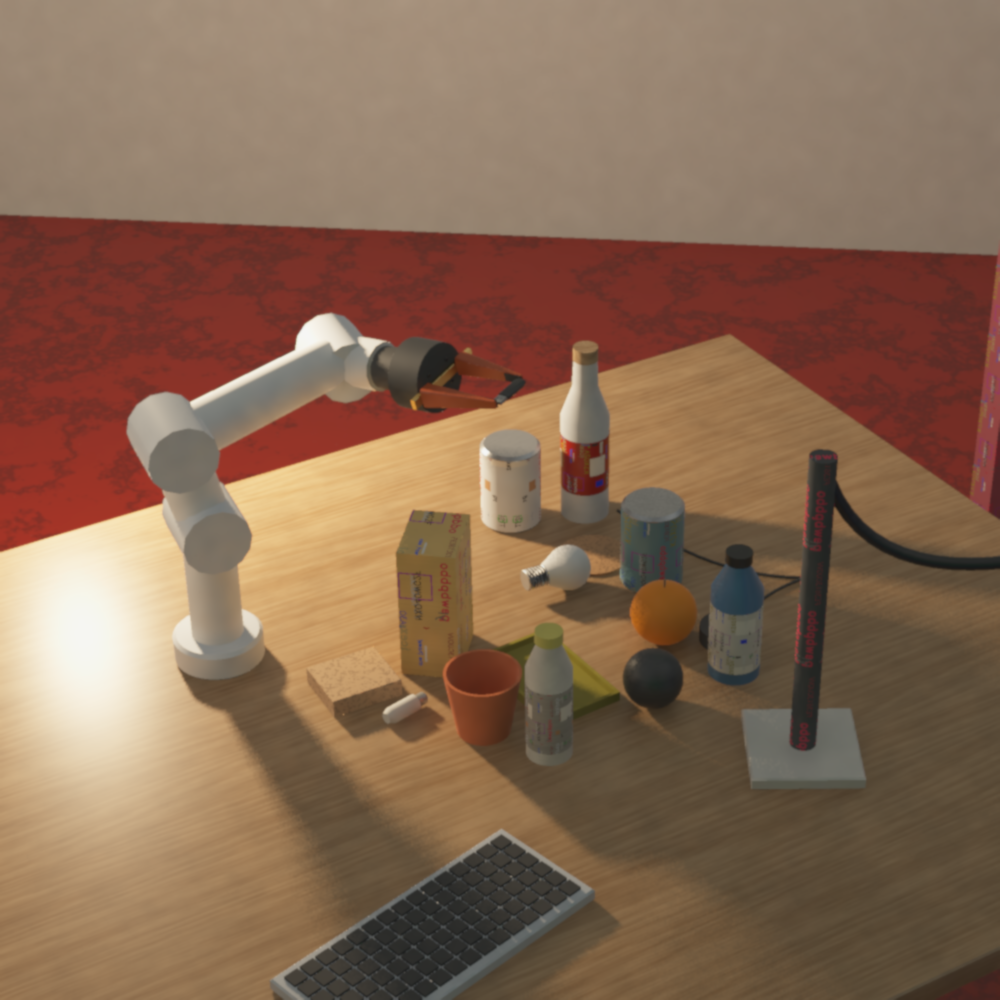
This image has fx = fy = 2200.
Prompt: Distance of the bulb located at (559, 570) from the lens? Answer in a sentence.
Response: The bulb located at (559, 570) appears at a camera distance of 2.56 meters.

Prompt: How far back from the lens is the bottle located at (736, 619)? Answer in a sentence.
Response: The distance between the lens and the bottle located at (736, 619) is 2.39 meters.

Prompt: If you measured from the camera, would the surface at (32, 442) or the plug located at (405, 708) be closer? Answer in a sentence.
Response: Depth-wise, of the surface at (32, 442) and the plug located at (405, 708), the nearer is the plug located at (405, 708).

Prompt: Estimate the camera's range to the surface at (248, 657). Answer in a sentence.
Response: From where the picture was taken, the surface at (248, 657) is about 2.46 meters away.

